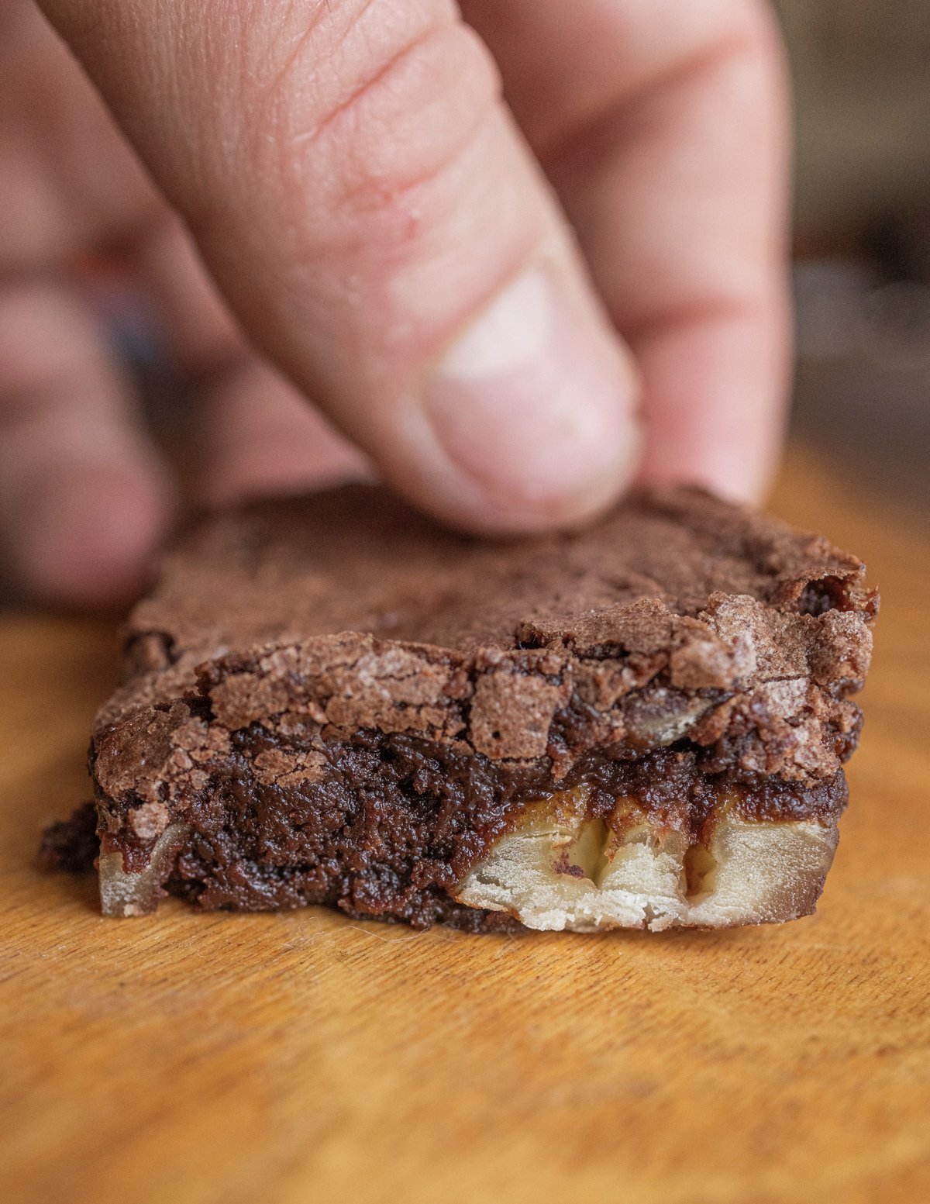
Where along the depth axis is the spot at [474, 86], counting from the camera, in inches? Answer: about 5.3 in
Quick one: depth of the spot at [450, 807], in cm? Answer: about 11.8 cm
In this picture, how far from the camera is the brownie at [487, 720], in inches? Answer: about 4.5 in
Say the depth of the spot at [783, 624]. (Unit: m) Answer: about 0.119 m
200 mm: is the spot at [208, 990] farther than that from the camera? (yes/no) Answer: no
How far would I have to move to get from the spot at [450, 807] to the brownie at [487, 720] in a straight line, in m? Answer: about 0.008 m
